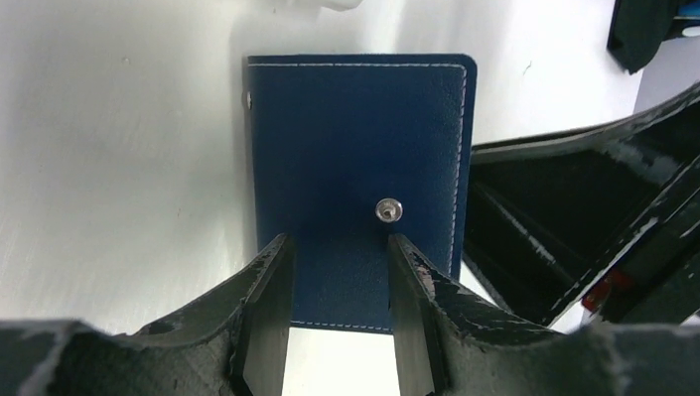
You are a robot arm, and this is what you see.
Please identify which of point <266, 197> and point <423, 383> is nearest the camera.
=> Point <423, 383>.
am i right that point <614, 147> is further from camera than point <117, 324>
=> No.
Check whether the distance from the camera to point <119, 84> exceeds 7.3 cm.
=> Yes.
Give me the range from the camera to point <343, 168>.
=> 14.5 cm.
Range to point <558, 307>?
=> 13.9 cm.
